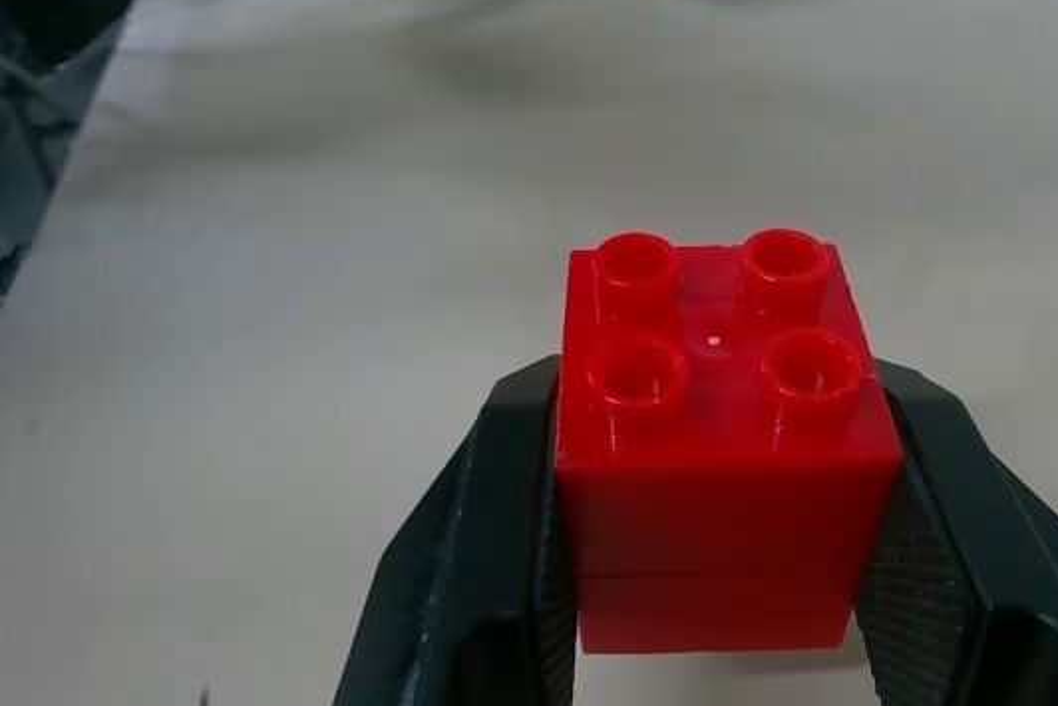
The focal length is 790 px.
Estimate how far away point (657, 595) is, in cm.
8.0
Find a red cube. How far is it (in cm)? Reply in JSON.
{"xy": [730, 450], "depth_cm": 6.9}
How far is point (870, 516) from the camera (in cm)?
7.2
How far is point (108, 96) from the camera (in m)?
0.28
